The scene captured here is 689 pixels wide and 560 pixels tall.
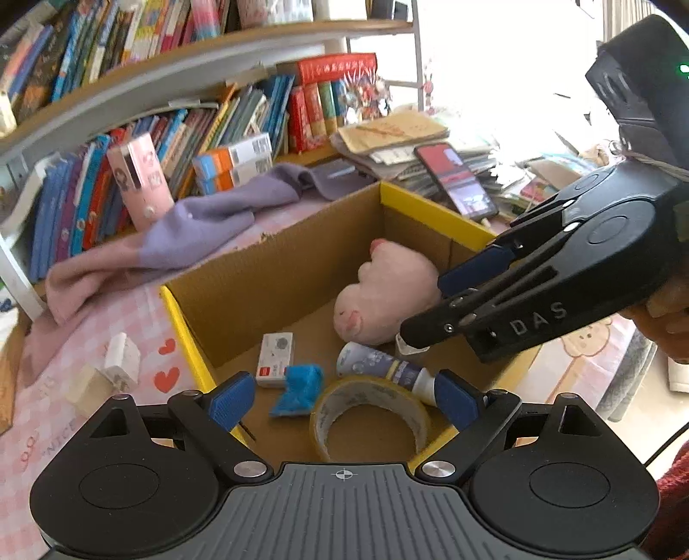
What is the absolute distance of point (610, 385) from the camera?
24.6cm

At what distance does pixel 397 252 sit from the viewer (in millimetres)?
291

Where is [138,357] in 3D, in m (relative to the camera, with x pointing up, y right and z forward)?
(-0.072, -0.247, 0.320)

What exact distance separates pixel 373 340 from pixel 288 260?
0.350ft

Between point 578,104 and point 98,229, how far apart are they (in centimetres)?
244.6

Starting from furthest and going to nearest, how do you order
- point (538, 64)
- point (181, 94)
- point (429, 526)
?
point (538, 64), point (181, 94), point (429, 526)

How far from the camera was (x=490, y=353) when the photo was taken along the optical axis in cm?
11.2

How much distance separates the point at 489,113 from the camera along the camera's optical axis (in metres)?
0.97

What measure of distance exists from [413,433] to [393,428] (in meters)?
0.02

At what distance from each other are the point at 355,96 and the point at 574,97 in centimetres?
201.7

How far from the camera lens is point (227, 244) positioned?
481 millimetres

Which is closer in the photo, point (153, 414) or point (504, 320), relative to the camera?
point (153, 414)

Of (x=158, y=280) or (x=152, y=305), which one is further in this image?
(x=158, y=280)

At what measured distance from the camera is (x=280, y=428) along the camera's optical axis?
0.26 metres

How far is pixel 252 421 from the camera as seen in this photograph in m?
0.26

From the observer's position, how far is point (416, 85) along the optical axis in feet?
2.06

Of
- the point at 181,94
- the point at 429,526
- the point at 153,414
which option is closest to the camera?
the point at 429,526

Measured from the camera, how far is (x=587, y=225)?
9.9 cm

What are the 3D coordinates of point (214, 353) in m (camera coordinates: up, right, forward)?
(-0.055, -0.129, 0.294)

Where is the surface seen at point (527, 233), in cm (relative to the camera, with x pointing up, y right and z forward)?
(3.6, 10.2, 15.9)

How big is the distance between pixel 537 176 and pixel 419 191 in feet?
0.69

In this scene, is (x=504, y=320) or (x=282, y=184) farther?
(x=282, y=184)
